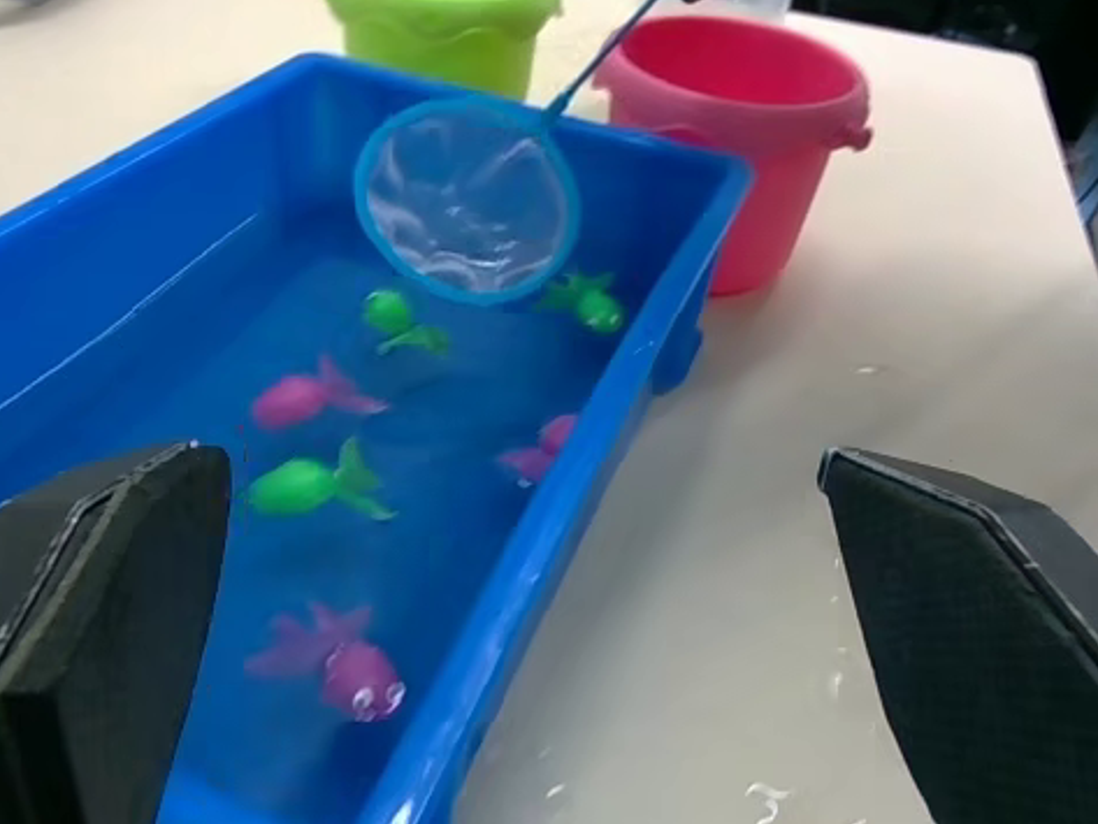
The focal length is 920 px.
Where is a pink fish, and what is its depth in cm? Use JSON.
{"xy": [360, 685], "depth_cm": 23.3}
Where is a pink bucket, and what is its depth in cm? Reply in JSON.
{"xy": [764, 112], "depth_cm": 34.6}
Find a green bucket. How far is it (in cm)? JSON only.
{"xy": [453, 8], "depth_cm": 41.8}
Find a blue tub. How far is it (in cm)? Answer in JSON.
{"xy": [114, 319], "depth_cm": 31.5}
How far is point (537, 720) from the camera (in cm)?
24.0
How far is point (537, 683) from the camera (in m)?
0.248
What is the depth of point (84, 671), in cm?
6.2
